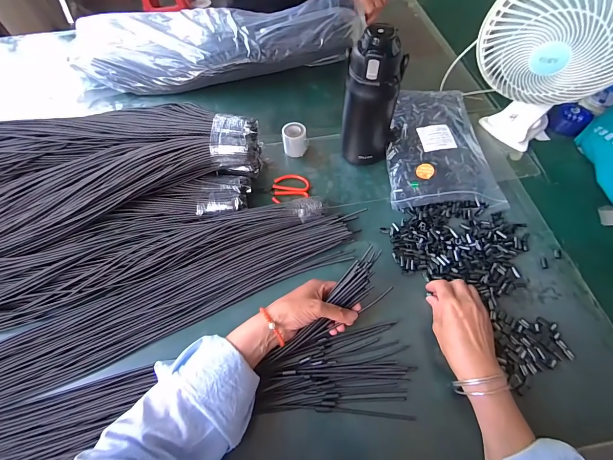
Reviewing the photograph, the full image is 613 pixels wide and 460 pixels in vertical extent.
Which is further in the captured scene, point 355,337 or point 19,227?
point 19,227

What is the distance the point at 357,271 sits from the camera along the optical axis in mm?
420

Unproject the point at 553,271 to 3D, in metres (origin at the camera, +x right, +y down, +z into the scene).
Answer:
(0.405, 0.068, 0.495)

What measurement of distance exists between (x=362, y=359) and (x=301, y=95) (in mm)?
604

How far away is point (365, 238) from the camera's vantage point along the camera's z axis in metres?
0.530

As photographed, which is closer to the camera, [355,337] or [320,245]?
[355,337]

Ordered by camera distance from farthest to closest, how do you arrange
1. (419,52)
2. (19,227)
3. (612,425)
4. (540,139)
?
(419,52), (540,139), (19,227), (612,425)

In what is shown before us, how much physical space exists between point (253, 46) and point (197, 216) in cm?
43.2

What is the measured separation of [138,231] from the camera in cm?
51.1

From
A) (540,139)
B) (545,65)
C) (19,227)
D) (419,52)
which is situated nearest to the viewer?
(545,65)

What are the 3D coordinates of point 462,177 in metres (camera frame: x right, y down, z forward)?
(0.302, -0.101, 0.583)

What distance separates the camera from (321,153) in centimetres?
64.9

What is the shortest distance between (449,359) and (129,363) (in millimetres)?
447

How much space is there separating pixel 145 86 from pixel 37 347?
1.984ft

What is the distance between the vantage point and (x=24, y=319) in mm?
459

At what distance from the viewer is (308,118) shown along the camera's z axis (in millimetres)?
707

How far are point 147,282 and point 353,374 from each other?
34.8cm

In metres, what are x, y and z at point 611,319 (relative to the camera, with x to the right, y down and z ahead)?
(0.461, 0.135, 0.457)

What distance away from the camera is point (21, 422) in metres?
0.406

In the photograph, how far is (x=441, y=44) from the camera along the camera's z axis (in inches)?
33.14

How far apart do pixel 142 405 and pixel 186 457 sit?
7.5cm

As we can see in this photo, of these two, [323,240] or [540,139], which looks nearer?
[323,240]

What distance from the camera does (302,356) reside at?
434mm
